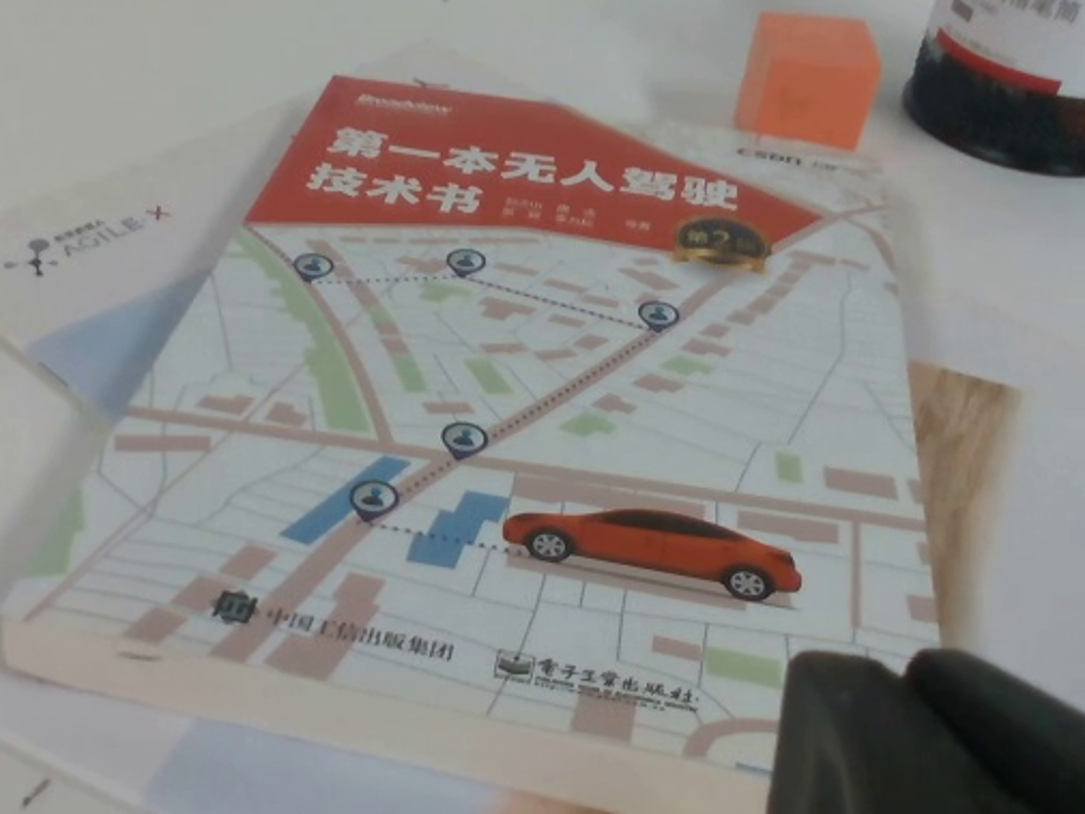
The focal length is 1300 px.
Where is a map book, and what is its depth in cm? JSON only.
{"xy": [493, 477], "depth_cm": 30.1}
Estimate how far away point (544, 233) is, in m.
0.389
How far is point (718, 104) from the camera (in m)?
0.484
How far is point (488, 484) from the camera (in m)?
0.299
